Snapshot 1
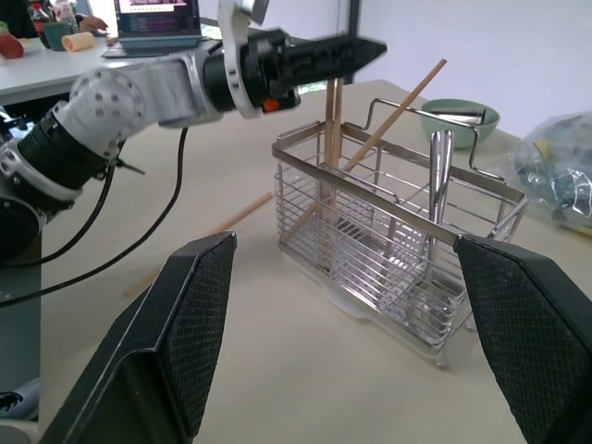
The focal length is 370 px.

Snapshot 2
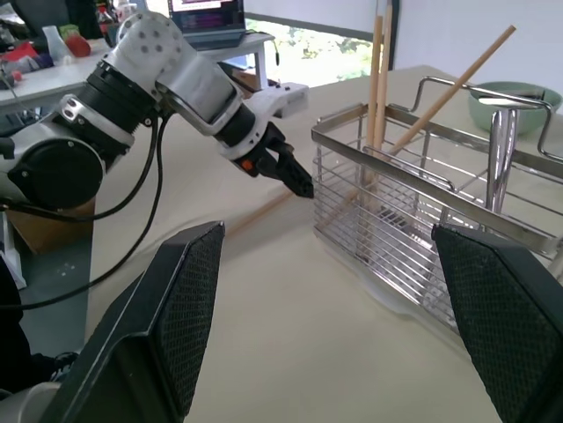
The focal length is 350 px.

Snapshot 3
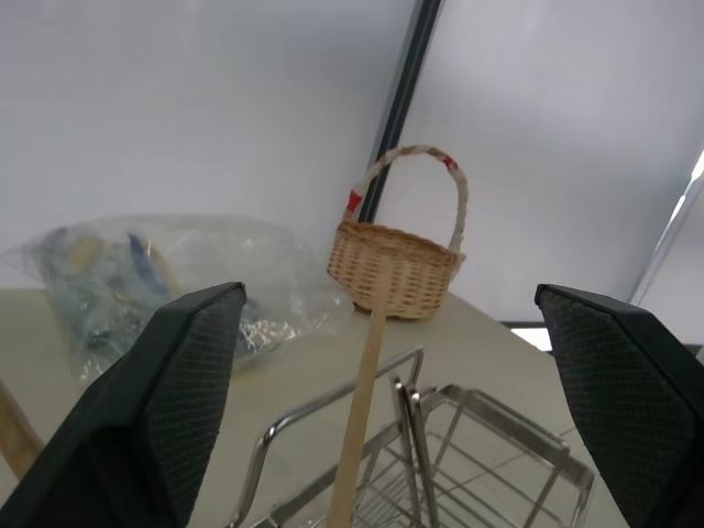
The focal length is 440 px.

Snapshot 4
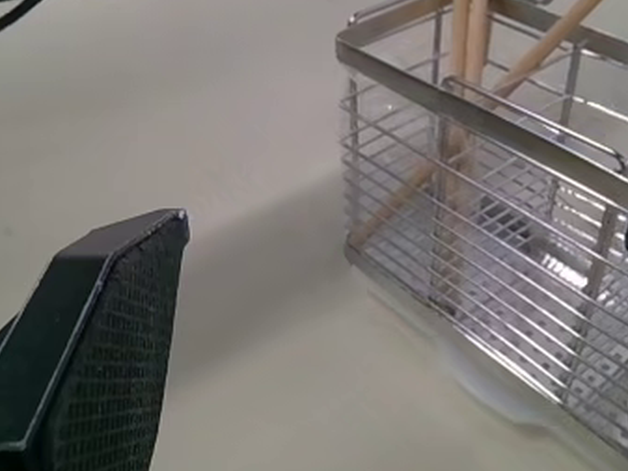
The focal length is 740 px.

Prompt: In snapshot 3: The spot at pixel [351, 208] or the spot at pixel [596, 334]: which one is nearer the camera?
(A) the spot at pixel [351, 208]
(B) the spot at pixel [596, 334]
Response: B

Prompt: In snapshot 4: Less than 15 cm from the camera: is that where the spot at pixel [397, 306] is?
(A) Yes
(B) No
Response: B

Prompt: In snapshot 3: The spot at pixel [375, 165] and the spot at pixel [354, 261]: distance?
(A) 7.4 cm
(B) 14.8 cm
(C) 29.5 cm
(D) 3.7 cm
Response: B

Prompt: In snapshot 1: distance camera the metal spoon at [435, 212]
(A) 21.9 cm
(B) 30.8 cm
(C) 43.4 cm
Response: B

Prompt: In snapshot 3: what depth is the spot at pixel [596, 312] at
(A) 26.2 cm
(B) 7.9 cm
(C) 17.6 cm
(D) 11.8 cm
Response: B

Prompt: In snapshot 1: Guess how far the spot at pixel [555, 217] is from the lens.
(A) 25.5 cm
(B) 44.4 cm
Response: B

